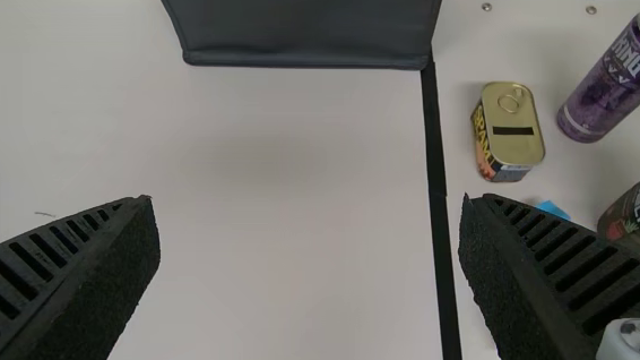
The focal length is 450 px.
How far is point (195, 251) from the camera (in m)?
0.44
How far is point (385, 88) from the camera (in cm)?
53.3
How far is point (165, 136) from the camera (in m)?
0.50
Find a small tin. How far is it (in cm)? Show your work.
Position in the image: (510, 140)
Edge pixels: (501, 82), (513, 181)
Apparent size = sqrt((513 - 501)^2 + (181 - 82)^2) = 100 px
Physical size: about 10.9 cm
Distance = focal length * physical size / apparent size = 450 * 10.9 / 100 = 49.0 cm
